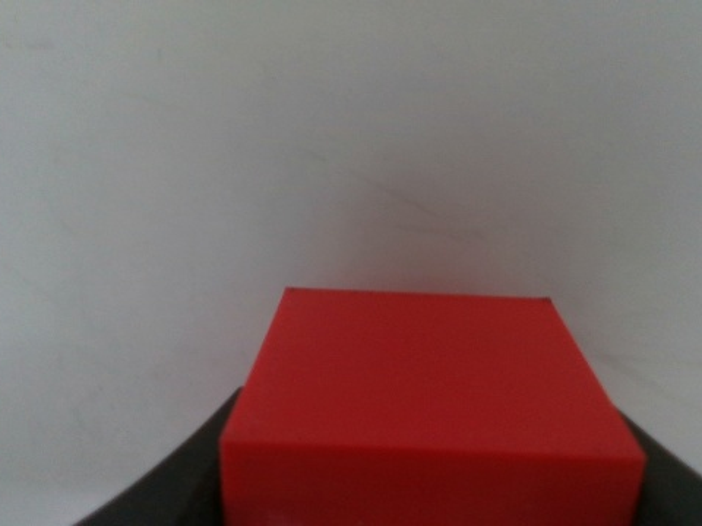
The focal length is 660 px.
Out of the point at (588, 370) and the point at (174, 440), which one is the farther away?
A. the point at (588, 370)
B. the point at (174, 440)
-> B
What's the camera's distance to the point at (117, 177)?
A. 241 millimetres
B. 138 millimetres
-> B
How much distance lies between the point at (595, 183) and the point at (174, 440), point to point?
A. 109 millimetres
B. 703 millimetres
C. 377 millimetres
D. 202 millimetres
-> A
